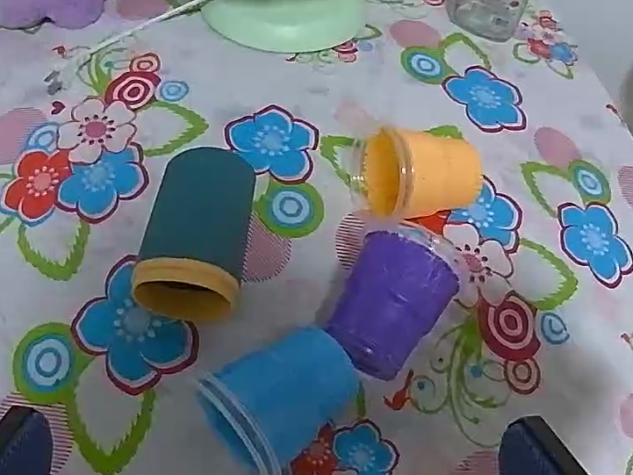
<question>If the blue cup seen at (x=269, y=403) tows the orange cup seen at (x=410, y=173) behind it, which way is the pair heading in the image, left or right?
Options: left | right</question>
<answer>left</answer>
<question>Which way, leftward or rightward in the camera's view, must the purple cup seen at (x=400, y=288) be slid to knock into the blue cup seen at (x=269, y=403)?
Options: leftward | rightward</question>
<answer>leftward</answer>
